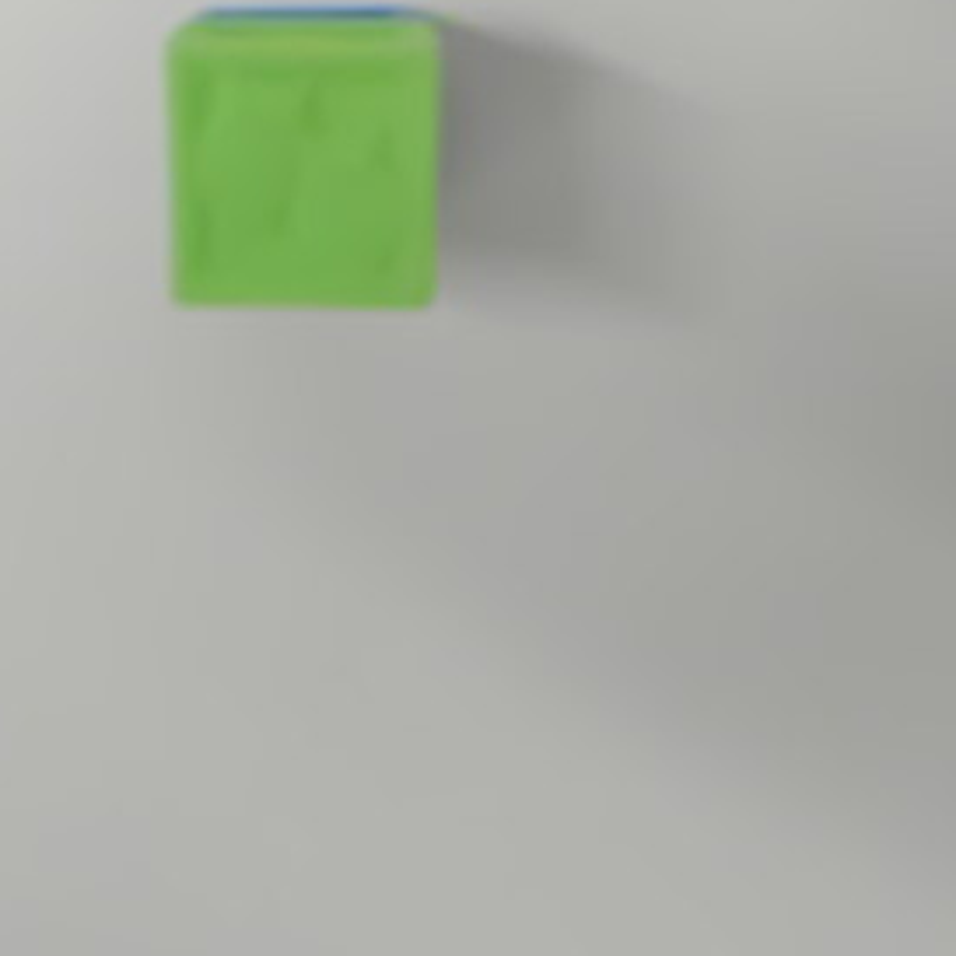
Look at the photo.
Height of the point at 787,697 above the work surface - 0mm.
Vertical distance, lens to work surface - 458mm.
